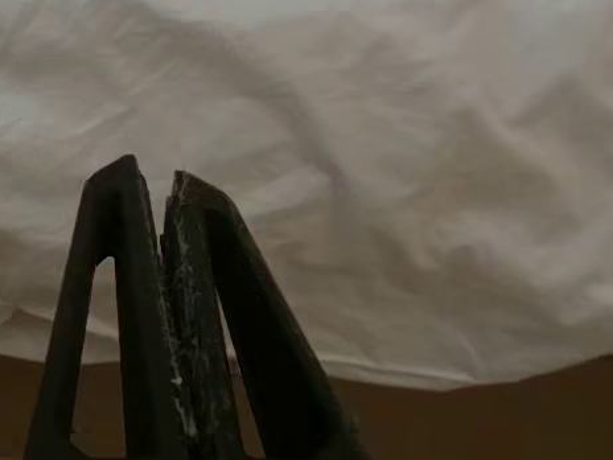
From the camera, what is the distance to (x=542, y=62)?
498 millimetres

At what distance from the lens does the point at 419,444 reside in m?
0.911

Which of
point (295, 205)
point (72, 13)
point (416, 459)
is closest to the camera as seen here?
point (72, 13)

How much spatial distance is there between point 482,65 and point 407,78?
0.042 meters

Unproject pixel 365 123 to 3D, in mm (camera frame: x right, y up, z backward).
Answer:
(28, 57, -476)

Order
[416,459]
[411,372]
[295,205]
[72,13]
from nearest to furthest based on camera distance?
1. [72,13]
2. [295,205]
3. [411,372]
4. [416,459]

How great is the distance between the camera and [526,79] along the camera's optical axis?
497 millimetres

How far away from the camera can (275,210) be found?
0.487 meters

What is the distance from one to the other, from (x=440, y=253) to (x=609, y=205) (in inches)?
3.81

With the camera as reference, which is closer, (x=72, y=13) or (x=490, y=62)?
(x=72, y=13)

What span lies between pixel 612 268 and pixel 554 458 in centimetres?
46.0

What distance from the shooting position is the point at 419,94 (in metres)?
0.480

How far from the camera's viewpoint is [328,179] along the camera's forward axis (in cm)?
48.5

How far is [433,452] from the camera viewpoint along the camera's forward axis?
3.025ft

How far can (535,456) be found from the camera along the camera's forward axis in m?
0.944

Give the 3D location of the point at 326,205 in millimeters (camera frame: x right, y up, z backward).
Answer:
(8, 14, -493)

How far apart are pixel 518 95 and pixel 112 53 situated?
0.219 meters

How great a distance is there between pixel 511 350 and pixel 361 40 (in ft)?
0.734

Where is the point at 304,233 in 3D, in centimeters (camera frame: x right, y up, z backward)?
(-0.4, -0.2, -50.1)

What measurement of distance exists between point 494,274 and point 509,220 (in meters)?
0.034

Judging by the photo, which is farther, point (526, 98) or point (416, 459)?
point (416, 459)

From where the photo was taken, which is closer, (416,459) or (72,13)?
(72,13)

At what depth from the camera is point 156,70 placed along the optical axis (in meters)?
0.459
